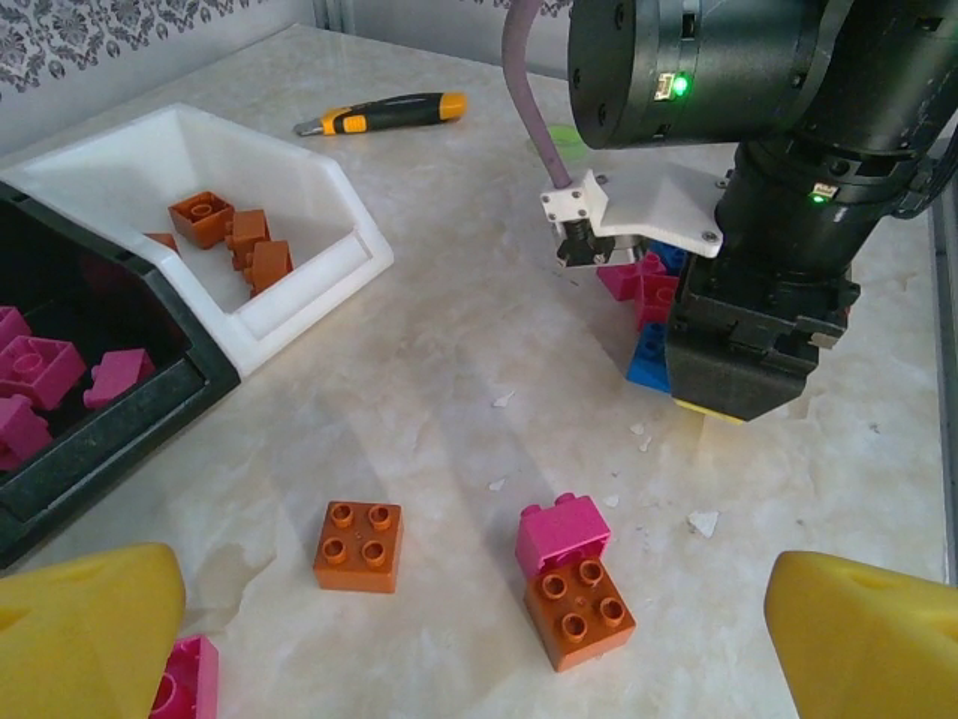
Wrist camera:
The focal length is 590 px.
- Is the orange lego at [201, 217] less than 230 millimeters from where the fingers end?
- No.
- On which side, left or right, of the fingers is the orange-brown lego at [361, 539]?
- Left.
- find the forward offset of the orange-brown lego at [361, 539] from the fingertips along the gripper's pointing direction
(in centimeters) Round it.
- 12 centimeters.
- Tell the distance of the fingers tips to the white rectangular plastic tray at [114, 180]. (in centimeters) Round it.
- 38 centimeters.
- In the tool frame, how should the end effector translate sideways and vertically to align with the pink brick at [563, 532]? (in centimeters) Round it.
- 4 centimeters right, then 9 centimeters down.
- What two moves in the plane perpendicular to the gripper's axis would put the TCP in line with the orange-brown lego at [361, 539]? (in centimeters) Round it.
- 5 centimeters left, then 10 centimeters down.
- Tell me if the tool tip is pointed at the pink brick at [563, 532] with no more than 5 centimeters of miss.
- No.
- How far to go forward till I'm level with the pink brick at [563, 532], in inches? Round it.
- 4 inches.
